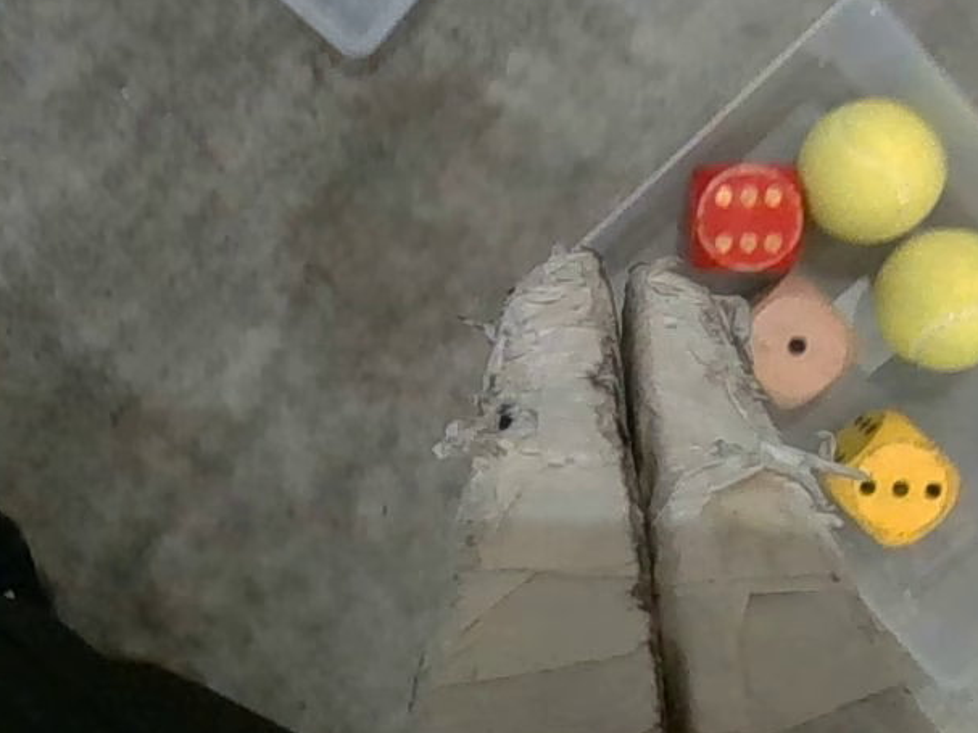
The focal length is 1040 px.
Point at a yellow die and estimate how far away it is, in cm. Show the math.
Pixel: (898, 501)
Opposite edges: (841, 430), (936, 525)
Apparent size = sqrt((936 - 841)^2 + (525 - 430)^2) = 134 px
True size: about 6.0 cm
Depth = focal length * true size / apparent size = 1040 * 6.0 / 134 = 46.6 cm
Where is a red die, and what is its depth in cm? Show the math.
Pixel: (748, 195)
Opposite edges: (692, 219), (803, 219)
Apparent size = 803 - 692 = 111 px
True size: about 4.9 cm
Depth = focal length * true size / apparent size = 1040 * 4.9 / 111 = 45.9 cm
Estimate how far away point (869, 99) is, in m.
0.454
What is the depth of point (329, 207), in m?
0.524
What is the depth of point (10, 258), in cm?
53.7
